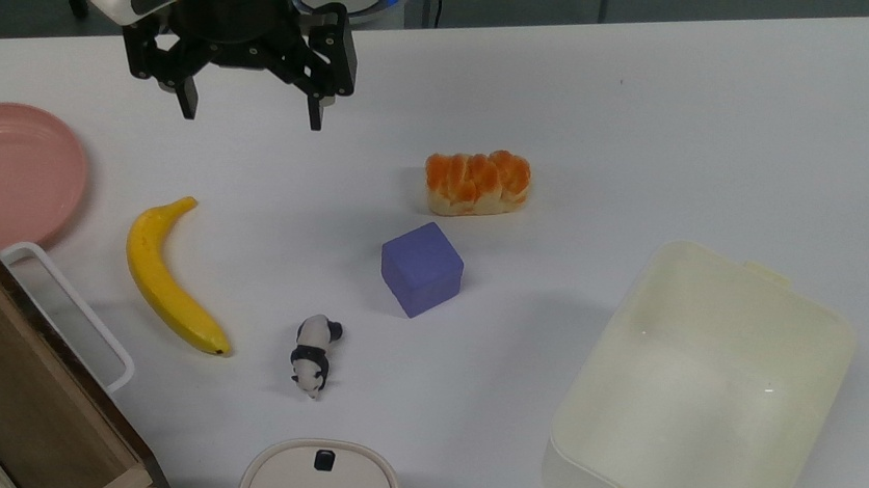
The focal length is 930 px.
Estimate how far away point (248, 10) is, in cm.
54.3
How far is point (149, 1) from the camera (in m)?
0.494
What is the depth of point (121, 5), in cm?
48.3
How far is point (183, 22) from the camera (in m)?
0.558
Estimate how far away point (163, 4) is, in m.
0.593
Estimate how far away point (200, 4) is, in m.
0.536
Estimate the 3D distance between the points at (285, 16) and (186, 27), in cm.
6.1
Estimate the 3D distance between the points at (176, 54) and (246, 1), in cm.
12.5
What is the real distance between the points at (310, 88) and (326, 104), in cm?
2.5
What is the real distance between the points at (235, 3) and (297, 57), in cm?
9.0
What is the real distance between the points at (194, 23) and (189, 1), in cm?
1.8
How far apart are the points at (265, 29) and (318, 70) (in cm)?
7.8
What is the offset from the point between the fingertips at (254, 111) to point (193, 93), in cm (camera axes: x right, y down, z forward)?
-4.3, -1.1, -0.8
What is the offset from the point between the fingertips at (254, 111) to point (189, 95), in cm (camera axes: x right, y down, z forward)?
-4.3, -0.6, -2.0
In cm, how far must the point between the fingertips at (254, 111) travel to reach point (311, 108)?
5.4
